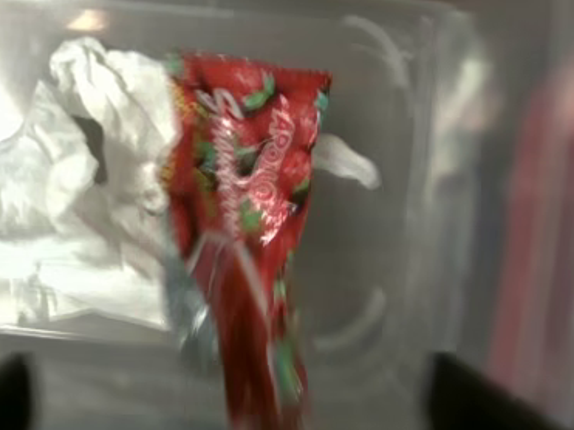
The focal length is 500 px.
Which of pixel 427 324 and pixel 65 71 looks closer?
pixel 65 71

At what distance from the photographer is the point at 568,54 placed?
24.5cm

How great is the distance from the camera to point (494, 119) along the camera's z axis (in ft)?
0.79

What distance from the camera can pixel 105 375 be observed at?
0.742 ft

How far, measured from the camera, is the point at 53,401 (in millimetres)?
225

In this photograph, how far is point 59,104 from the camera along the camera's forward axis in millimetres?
194

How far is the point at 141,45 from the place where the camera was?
0.726 feet

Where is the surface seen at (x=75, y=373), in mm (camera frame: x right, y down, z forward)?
(-98, 74, 225)

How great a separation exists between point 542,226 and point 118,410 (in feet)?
0.70

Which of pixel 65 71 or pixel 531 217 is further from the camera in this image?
pixel 531 217

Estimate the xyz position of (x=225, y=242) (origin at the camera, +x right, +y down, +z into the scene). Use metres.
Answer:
(-0.023, 0.010, 0.181)

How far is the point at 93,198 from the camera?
0.19m

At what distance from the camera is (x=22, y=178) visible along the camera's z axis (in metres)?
0.19

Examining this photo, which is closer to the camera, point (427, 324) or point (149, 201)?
point (149, 201)

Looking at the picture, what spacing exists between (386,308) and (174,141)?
0.12 metres

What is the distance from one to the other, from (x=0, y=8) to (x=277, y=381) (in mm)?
202

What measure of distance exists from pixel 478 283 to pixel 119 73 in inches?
7.31

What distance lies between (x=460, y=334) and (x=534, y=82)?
122 millimetres

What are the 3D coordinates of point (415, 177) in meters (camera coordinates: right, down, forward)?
(0.058, -0.017, 0.236)

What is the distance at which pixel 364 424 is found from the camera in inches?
9.54
